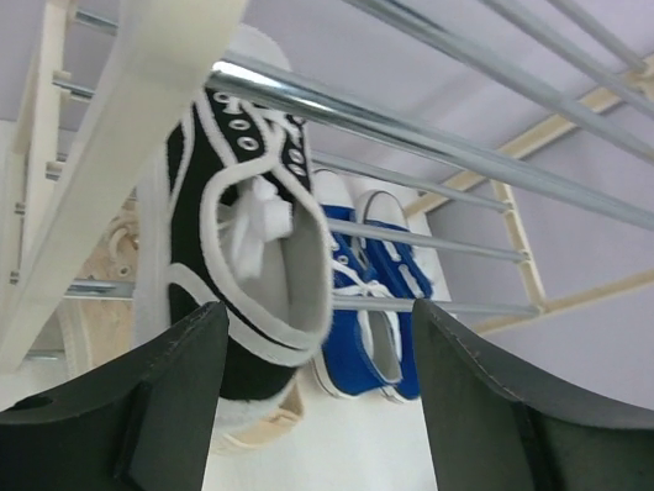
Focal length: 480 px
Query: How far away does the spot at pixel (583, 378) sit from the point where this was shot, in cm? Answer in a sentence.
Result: In this image, the depth of the spot at pixel (583, 378) is roughly 62.4 centimetres.
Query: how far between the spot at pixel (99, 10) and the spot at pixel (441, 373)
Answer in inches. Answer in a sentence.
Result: The direct distance between the spot at pixel (99, 10) and the spot at pixel (441, 373) works out to 12.6 inches.
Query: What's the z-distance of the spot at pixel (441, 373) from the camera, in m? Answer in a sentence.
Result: Measured from the camera, the spot at pixel (441, 373) is 0.112 metres away.
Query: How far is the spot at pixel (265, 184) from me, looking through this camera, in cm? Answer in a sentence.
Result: From where the picture was taken, the spot at pixel (265, 184) is about 21.0 centimetres away.
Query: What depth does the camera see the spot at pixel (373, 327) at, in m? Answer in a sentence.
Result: The spot at pixel (373, 327) sits 0.474 metres from the camera.
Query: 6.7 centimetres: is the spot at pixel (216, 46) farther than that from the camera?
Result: yep
